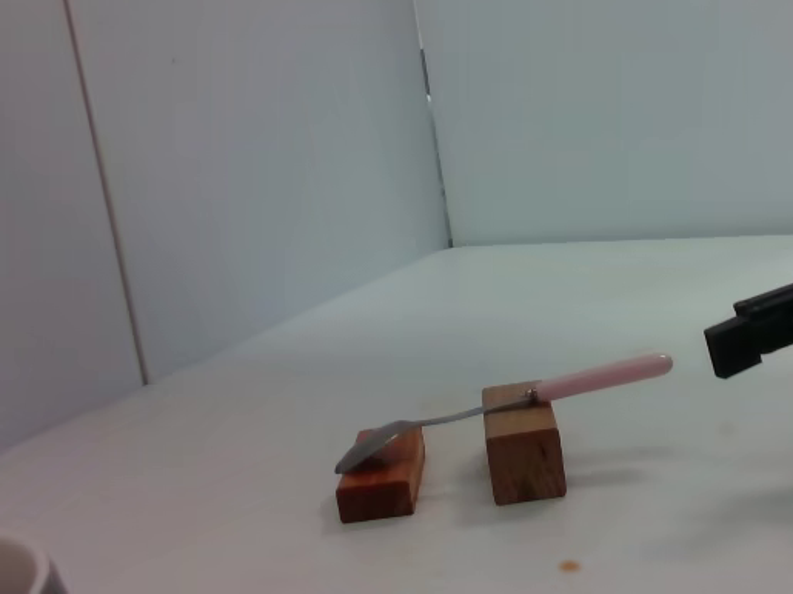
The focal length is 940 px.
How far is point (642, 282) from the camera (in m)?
0.694
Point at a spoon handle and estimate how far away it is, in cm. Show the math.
Location: (649, 367)
Edges: (536, 392), (671, 361)
Apparent size = sqrt((671 - 536)^2 + (392 - 361)^2) = 139 px
Physical size ≈ 5.6 cm
Distance = focal length * physical size / apparent size = 940 * 5.6 / 139 = 37.9 cm
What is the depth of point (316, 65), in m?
0.769
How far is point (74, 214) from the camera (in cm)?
57.2
